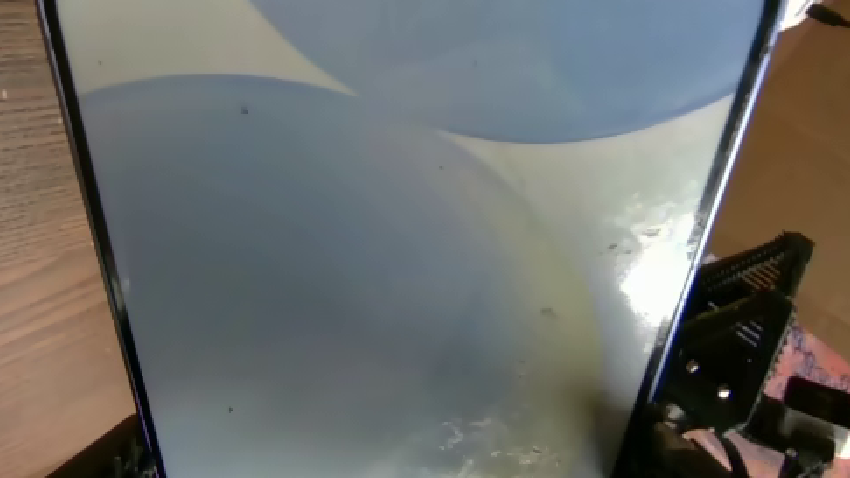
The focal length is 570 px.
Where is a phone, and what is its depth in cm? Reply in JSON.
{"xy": [406, 121], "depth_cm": 6.5}
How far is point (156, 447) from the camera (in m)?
0.088
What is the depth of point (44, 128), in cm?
19.2
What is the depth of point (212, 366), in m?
0.080
